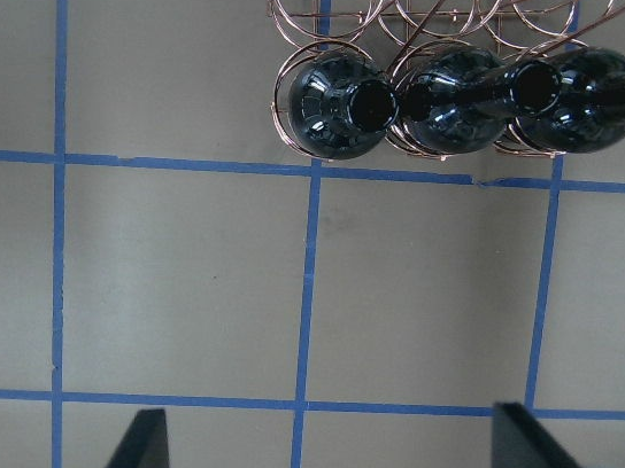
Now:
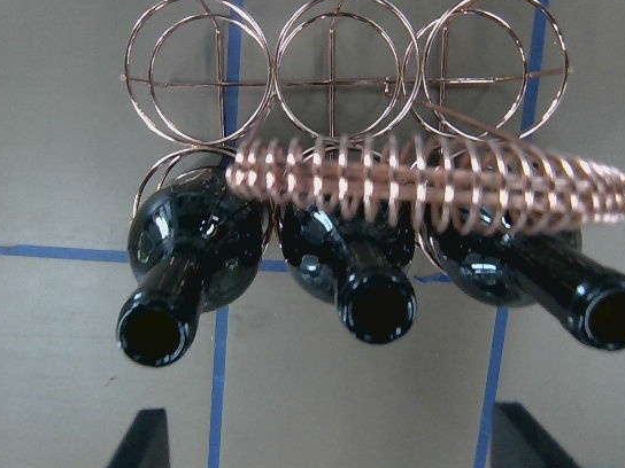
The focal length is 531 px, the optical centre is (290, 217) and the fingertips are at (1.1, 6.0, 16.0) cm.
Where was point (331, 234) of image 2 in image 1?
[457, 84]
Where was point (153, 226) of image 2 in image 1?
[311, 89]
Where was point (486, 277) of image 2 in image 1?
[571, 124]
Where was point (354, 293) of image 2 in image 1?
[517, 80]
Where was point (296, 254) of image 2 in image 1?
[425, 109]
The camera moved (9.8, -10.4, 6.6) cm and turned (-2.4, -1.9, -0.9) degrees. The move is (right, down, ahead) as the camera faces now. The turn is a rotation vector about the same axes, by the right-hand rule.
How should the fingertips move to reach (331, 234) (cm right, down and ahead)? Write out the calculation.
Same point in image 1: (457, 84)
Lens distortion: small
Without the rotation = (457, 84) rotated by (2.4, 1.9, 0.9) degrees = (481, 61)
Parallax in y = 61 - 234 = -173 px
Pixels from centre = 61 - 217 = -156 px
Depth = (focal length * move down - pixels from centre * move ahead) / parallax = (531 * (-10.4) - (-156) * 6.6) / (-173) = (-5522.4 - (-1029.6)) / (-173) = -4492.8 / (-173) = 26.0 cm
Right of the camera = (x - centre x) * depth / focal length = (331 - 290) * 26.0 / 531 = 2.0 cm
Down from the camera = (y - centre y) * depth / focal length = (234 - 217) * 26.0 / 531 = 0.8 cm
From the fingertips = (right, down, depth) - fingertips = (2.0, 0.8, 26.0) - (1.1, 6.0, 16.0) = (0.9, -5.2, 10.0) cm
Between the fingers? no
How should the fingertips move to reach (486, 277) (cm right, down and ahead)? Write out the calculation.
Same point in image 1: (571, 124)
Lens distortion: small
Without the rotation = (571, 124) rotated by (2.4, 1.9, 0.9) degrees = (598, 104)
Parallax in y = 104 - 277 = -173 px
Pixels from centre = 104 - 217 = -113 px
Depth = (focal length * move down - pixels from centre * move ahead) / parallax = (531 * (-10.4) - (-113) * 6.6) / (-173) = (-5522.4 - (-745.8)) / (-173) = -4776.6 / (-173) = 27.6 cm
Right of the camera = (x - centre x) * depth / focal length = (486 - 290) * 27.6 / 531 = 10.2 cm
Down from the camera = (y - centre y) * depth / focal length = (277 - 217) * 27.6 / 531 = 3.1 cm
From the fingertips = (right, down, depth) - fingertips = (10.2, 3.1, 27.6) - (1.1, 6.0, 16.0) = (9.1, -2.9, 11.6) cm
Between the fingers? no
